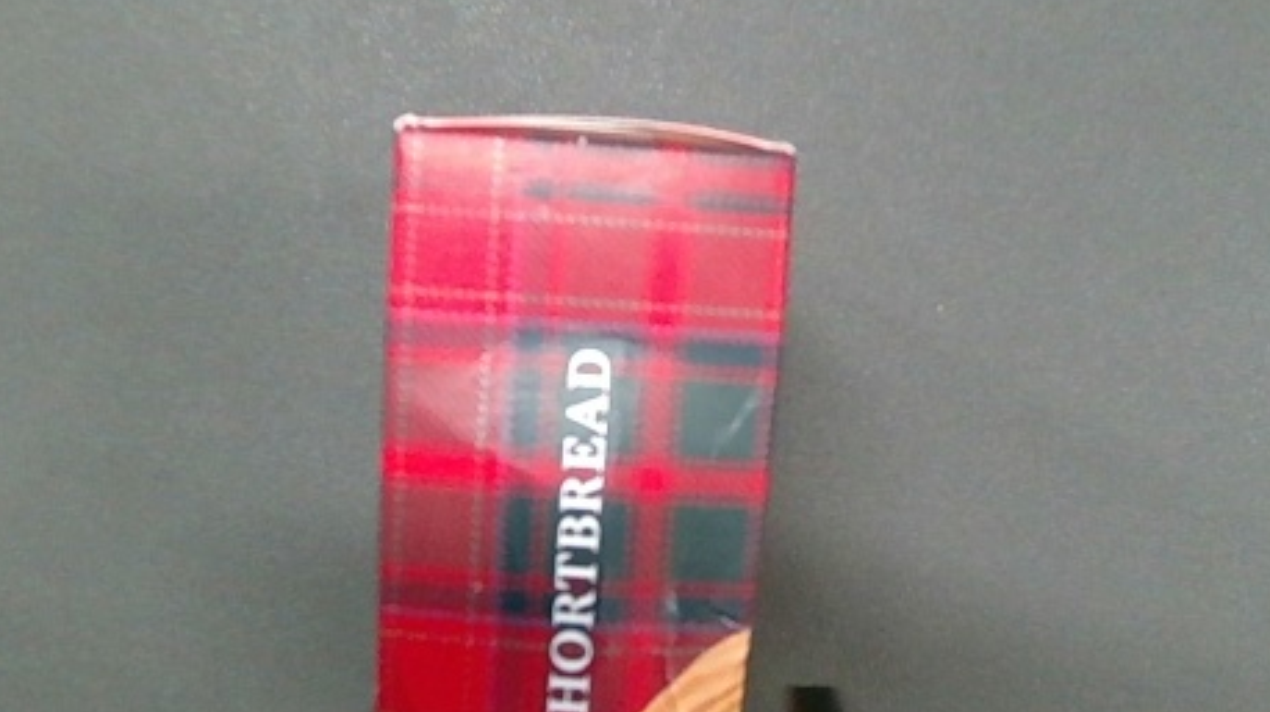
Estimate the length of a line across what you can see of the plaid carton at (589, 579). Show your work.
Physical size ≈ 3.7 cm
Opposite edges: (383, 569), (751, 587)
Size in the image = √((751 - 383)² + (587 - 569)²) = 368 px
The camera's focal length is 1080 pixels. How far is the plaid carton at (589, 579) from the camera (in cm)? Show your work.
Depth = focal length · physical size / size in the image = 1080 · 3.7 / 368 = 10.9 cm
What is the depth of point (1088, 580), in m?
0.22
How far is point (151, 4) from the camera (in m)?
0.20
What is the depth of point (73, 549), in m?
0.21
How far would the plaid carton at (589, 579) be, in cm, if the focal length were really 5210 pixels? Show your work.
Depth = focal length · physical size / size in the image = 5210 · 3.7 / 368 = 52.4 cm
